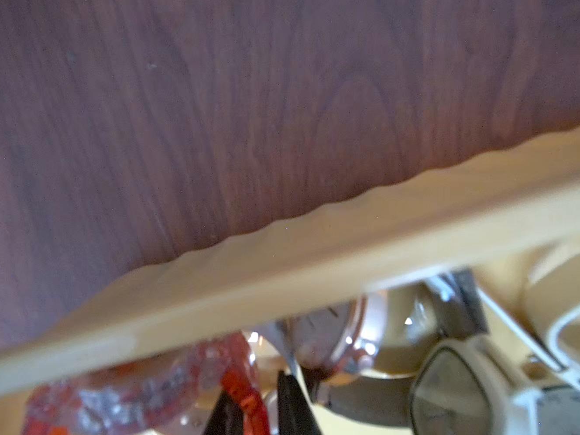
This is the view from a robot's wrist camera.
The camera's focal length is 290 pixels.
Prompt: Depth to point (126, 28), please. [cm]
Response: 8.7

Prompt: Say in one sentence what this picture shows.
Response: It is a blurry close-up of a dark wood-grain surface above a cream wavy edge, with what look like several watches lying below it.

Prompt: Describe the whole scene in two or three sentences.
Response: A dark brown wood-grain surface fills the upper part of the view, bordered by a cream-coloured edge with a wavy rim that runs diagonally. Below the edge, items that look like watches are crowded together, including a reddish translucent one on the left and a pale one with a grey face on the right. Dark gripper tips and a bit of red show at the bottom, and the image is quite blurry.

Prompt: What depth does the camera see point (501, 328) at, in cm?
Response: 11.8

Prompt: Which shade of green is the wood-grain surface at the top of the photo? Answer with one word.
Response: Brown

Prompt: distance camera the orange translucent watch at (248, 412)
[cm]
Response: 8.2

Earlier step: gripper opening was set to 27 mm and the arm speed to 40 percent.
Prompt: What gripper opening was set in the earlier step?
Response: The gripper opening was set to 27 mm.

